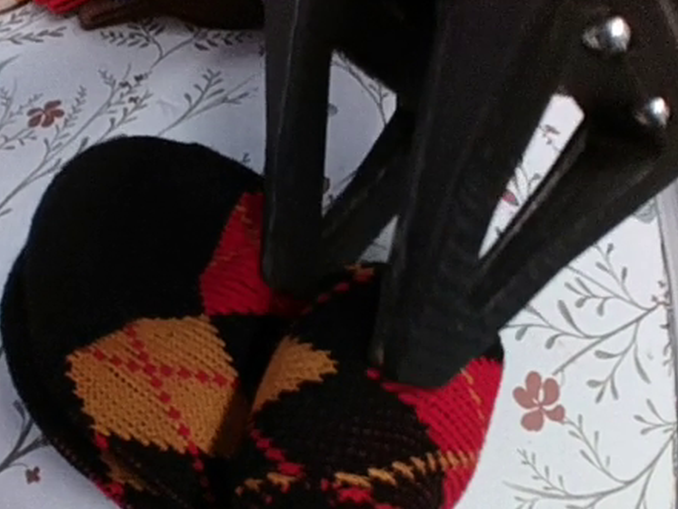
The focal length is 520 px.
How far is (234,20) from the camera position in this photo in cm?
20.2

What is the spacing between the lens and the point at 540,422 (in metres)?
0.136

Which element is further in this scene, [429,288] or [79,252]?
[79,252]

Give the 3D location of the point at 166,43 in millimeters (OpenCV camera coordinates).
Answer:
(-69, -86, 195)

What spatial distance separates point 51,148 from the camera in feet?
0.497

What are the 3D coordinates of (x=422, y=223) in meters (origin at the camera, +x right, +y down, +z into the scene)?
(0.012, -0.004, 0.074)

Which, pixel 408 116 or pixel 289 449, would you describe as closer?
pixel 289 449

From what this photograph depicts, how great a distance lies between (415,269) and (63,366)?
68 millimetres

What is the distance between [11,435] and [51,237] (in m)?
0.048

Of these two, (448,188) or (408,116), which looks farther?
(408,116)

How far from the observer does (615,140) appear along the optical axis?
0.087 metres

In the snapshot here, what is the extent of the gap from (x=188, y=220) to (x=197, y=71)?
94 mm

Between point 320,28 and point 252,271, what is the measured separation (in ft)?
0.182

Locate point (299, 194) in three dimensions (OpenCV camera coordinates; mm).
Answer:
(-9, -13, 113)

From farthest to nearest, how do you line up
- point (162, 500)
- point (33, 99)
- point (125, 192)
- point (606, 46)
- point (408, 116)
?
1. point (33, 99)
2. point (408, 116)
3. point (125, 192)
4. point (162, 500)
5. point (606, 46)

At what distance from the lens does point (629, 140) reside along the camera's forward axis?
0.276 ft

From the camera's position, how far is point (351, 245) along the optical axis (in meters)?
0.126

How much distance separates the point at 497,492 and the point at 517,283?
68mm

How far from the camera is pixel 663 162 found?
0.265 ft

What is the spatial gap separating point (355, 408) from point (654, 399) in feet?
0.420

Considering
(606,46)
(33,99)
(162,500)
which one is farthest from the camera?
(33,99)

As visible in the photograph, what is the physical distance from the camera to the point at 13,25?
0.186 metres

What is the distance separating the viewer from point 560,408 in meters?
0.140
